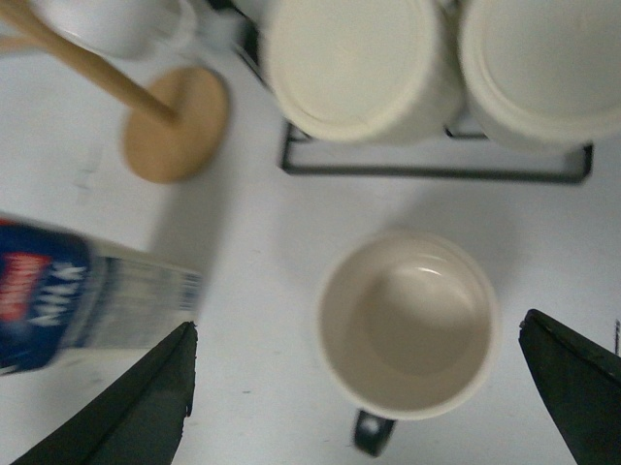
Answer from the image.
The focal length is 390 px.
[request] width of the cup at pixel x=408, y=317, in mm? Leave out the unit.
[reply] 93
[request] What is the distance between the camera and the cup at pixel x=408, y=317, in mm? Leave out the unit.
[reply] 276
